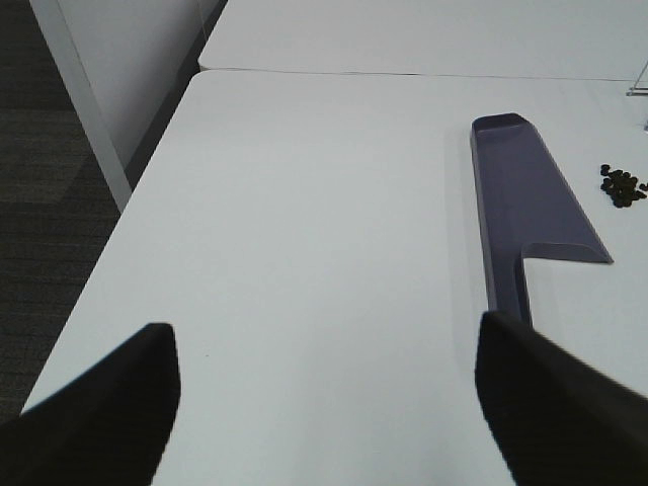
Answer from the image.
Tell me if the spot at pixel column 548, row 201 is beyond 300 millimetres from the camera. yep
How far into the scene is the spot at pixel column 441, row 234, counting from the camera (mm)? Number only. 479
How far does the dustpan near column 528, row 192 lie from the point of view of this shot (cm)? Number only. 51.5
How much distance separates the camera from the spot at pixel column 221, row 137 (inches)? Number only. 23.1
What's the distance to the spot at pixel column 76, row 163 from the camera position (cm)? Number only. 168.2
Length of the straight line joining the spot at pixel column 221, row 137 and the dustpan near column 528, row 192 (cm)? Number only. 34.4
